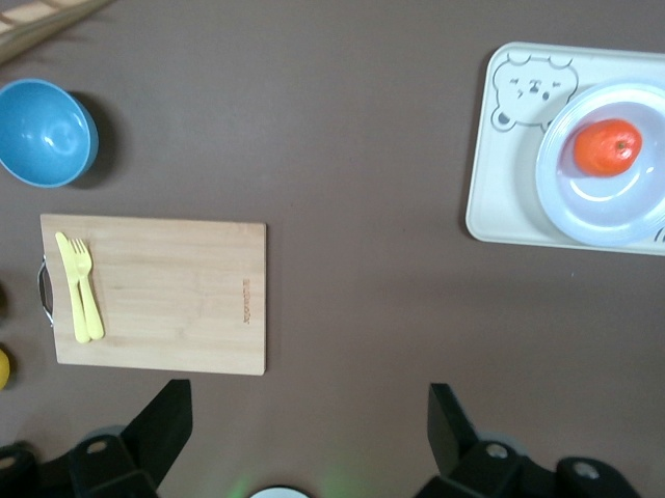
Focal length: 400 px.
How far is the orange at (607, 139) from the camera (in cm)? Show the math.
Physical size ≈ 7.2 cm
Edges: (607, 119), (607, 175)
Size in pixels = 175 − 119 = 56 px
Depth = focal length × physical size ÷ size in pixels = 400 × 7.2 ÷ 56 = 51.4 cm
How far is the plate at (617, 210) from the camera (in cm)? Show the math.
Physical size ≈ 22.2 cm
Edges: (600, 84), (600, 245)
Size in pixels = 245 − 84 = 161 px
Depth = focal length × physical size ÷ size in pixels = 400 × 22.2 ÷ 161 = 55.2 cm
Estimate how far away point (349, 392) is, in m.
0.648
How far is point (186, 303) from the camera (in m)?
0.607
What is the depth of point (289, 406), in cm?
65.5
